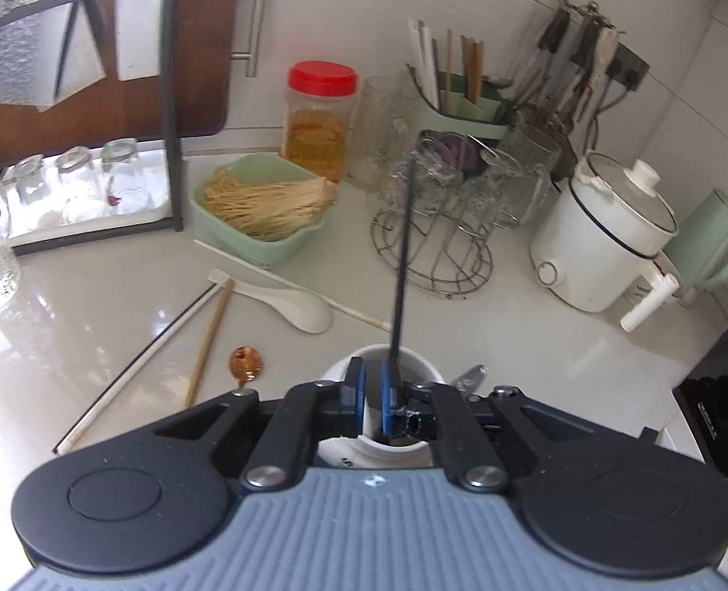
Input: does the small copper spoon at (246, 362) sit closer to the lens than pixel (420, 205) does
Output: yes
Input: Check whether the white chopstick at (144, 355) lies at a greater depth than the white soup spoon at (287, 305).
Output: no
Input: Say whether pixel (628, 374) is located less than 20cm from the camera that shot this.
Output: no
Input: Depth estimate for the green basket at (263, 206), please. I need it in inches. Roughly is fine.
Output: Measured from the camera, the green basket at (263, 206) is 14in away.
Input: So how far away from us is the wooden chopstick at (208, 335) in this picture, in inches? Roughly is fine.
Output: The wooden chopstick at (208, 335) appears at a camera distance of 13in.
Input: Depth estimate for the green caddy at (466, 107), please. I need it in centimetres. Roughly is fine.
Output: The z-distance from the camera to the green caddy at (466, 107) is 48cm.
